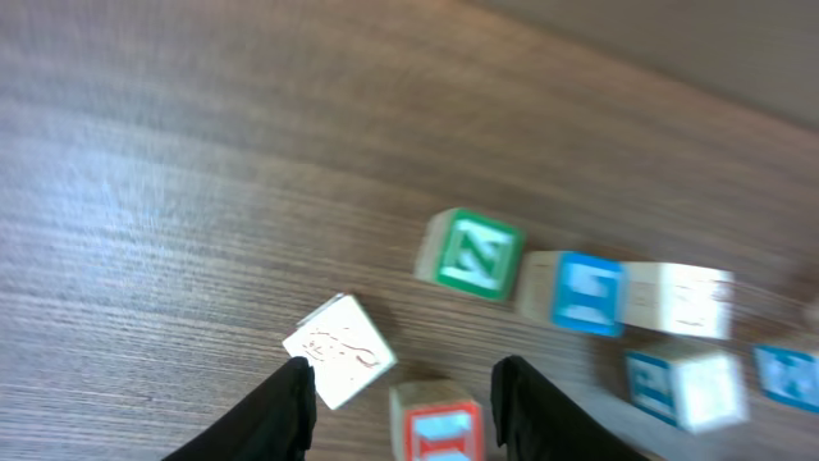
Of the two ends of the x-interval covering the white wooden cube at [678, 293] and the cat cube at [474, 245], which, left or right, is set by the cat cube at [474, 245]?
A) right
B) left
=> B
To spot the white wooden cube at [678, 293] near the end of an edge-to-edge sweep of the photo, should the sweep begin at the left or right edge?
A) right
B) left
=> B
